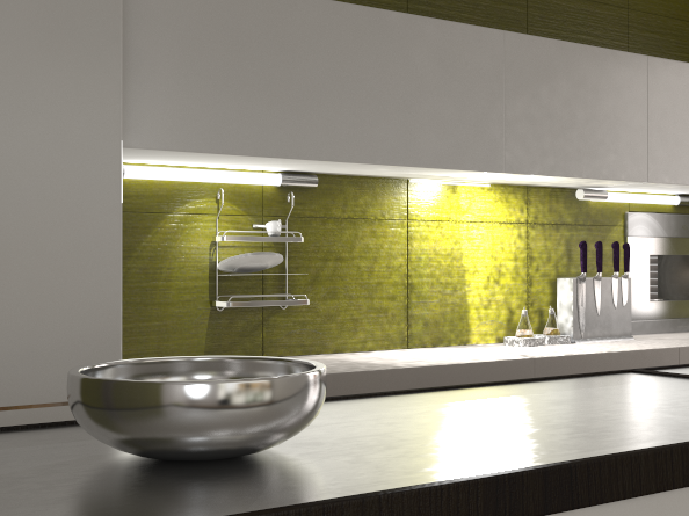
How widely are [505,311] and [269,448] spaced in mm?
2367

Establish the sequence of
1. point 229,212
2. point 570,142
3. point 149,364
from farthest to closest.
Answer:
1. point 570,142
2. point 229,212
3. point 149,364

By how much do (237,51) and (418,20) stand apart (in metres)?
0.59

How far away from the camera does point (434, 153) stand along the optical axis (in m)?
2.93

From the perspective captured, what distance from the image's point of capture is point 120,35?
2.29 meters

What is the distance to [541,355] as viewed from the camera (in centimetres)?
304

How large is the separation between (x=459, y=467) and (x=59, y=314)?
1287 millimetres

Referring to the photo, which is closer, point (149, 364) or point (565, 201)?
point (149, 364)

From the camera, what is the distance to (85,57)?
7.38 ft

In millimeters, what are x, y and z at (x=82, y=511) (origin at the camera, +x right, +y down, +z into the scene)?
(-245, 239, 984)

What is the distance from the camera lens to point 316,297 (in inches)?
122

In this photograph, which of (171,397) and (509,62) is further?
(509,62)

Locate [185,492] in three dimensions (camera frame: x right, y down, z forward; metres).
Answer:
(-0.16, 0.24, 1.06)

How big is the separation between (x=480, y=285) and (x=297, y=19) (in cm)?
120

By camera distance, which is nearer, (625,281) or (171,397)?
(171,397)

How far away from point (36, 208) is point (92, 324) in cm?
27

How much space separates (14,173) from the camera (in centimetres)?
217

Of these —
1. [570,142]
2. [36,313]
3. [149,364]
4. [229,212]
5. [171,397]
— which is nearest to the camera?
[171,397]

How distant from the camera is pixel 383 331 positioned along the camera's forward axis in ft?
10.6

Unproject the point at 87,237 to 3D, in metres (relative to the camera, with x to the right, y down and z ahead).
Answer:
(-0.55, -0.05, 2.25)

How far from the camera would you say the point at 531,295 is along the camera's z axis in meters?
3.58

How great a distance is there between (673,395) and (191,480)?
0.98m

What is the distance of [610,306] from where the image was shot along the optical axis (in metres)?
3.58
